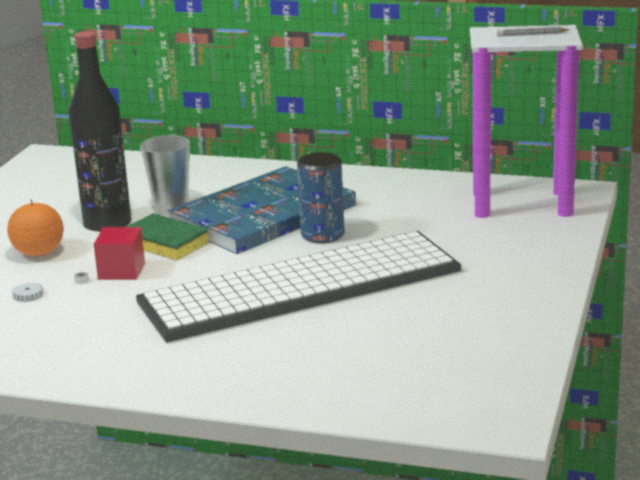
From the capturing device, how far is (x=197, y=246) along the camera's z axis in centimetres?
203.7

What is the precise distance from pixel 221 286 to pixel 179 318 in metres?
0.100

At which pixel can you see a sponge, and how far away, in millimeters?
(170, 236), 2027 millimeters

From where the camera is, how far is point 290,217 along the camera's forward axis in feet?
6.798

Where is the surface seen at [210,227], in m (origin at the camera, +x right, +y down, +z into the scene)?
(-0.163, -0.019, 2.052)

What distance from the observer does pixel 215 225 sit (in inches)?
81.00

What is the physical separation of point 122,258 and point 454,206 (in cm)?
53.1

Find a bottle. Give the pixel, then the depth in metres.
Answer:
(98, 144), 2.056 metres

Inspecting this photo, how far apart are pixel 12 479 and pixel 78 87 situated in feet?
3.415

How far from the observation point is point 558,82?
2.087 meters

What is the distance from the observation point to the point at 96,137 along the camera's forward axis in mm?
2051

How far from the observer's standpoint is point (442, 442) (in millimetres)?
1540

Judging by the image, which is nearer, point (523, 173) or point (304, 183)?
point (304, 183)

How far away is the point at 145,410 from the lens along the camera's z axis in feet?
5.354

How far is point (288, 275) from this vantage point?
6.256ft

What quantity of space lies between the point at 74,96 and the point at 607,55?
0.858m

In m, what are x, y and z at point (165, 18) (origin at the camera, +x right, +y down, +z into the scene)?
(-0.273, -0.392, 2.442)

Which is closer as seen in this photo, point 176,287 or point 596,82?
point 176,287

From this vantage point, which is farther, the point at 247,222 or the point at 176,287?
the point at 247,222
